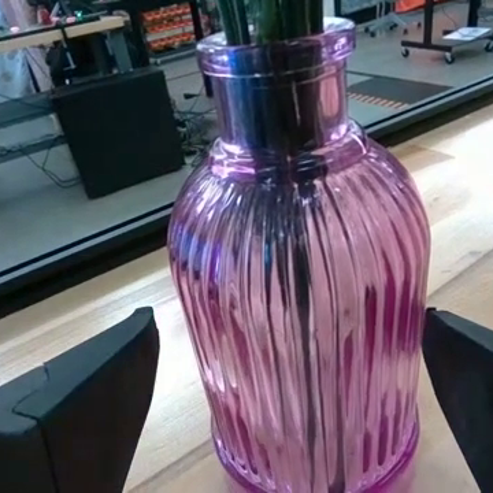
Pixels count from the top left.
up/down in my cam frame to face the purple vase
Format: JSON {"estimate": "up"}
Estimate the distance from the camera to the purple vase. Report lengths in cm. No need to be exact. Format: JSON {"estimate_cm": 9}
